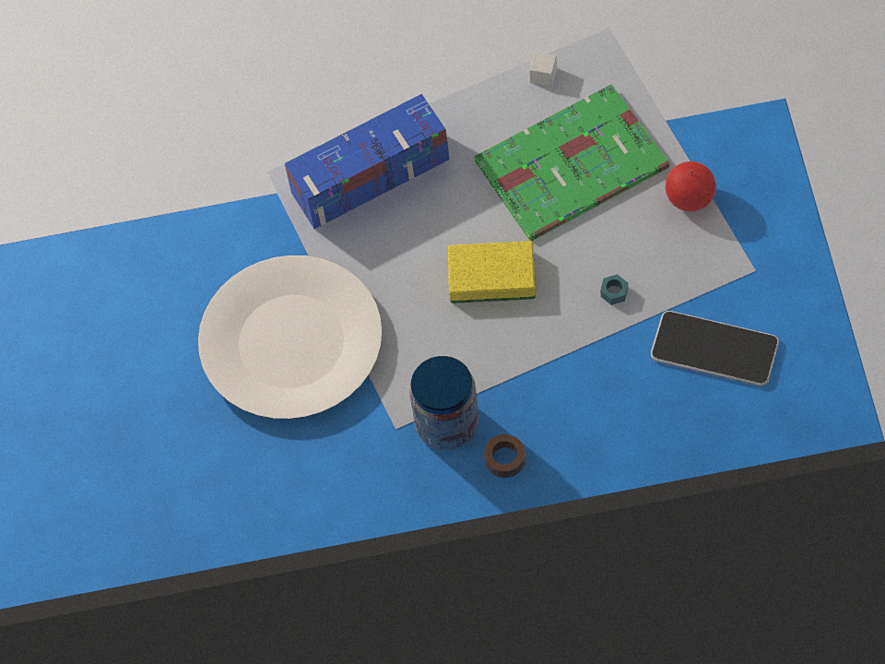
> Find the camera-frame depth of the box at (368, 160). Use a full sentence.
Measured from the camera, the box at (368, 160) is 3.29 m away.
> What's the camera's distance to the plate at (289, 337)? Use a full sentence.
The plate at (289, 337) is at a depth of 3.26 m.
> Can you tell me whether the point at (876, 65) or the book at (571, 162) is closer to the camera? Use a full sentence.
For the point at (876, 65) versus the book at (571, 162), closer to the camera is the book at (571, 162).
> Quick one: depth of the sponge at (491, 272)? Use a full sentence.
Seen from the camera, the sponge at (491, 272) lies at a depth of 3.25 m.
